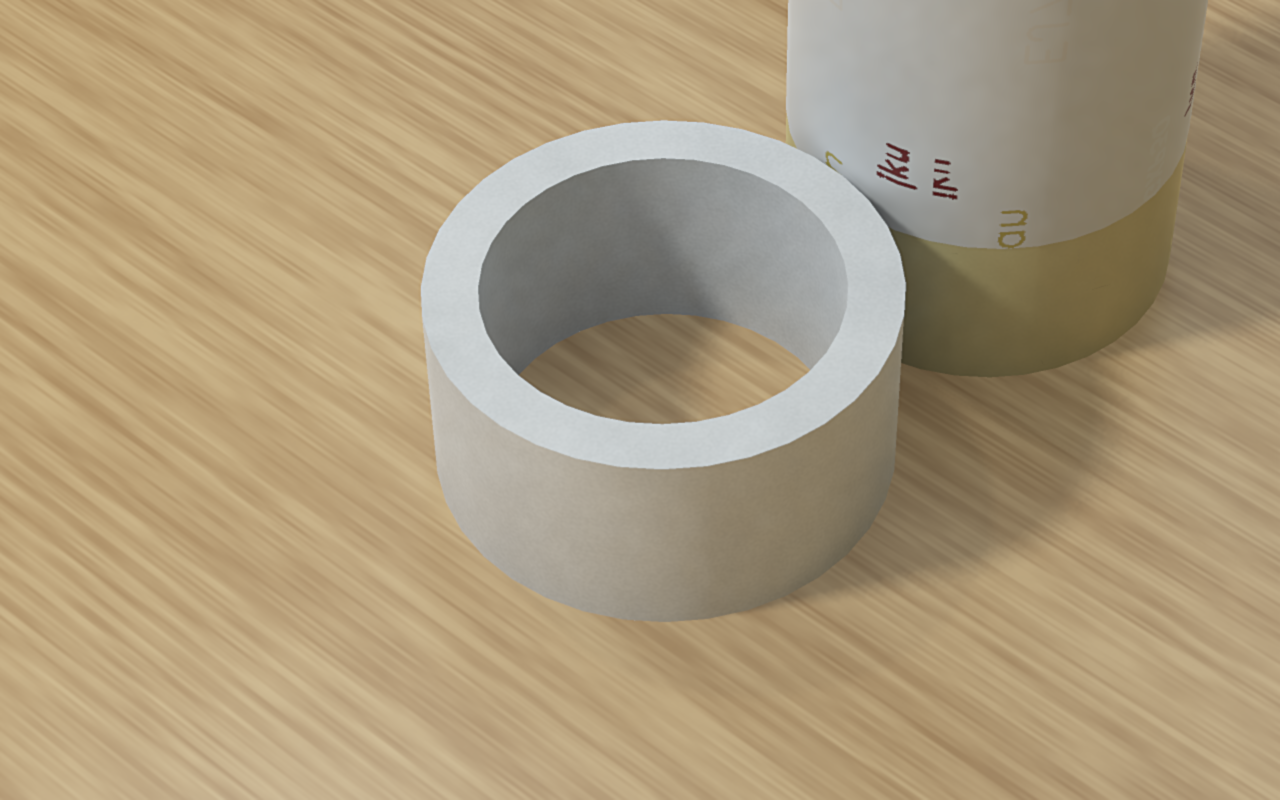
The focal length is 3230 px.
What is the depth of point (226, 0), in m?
0.798
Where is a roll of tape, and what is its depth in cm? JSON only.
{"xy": [656, 254], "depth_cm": 71.0}
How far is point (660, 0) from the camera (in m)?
0.796
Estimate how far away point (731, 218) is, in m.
0.697
